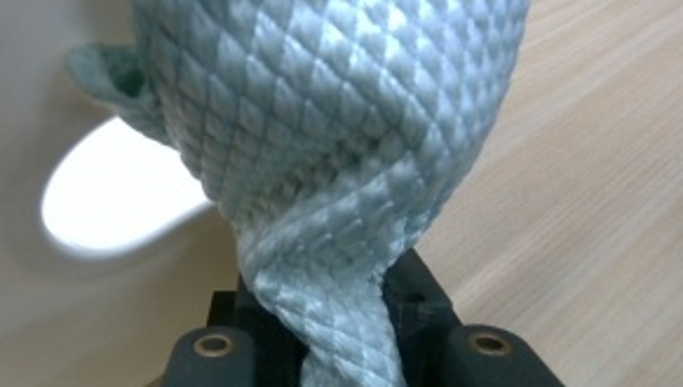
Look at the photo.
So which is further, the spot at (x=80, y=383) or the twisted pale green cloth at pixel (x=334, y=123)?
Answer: spot at (x=80, y=383)
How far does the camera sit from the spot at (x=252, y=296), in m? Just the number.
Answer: 0.080
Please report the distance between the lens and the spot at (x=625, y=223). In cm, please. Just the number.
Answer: 20.6
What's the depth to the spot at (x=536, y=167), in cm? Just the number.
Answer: 21.6
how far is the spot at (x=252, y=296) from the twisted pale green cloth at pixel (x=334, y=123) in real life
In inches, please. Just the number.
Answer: 1.3
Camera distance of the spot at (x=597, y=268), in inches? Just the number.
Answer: 7.6
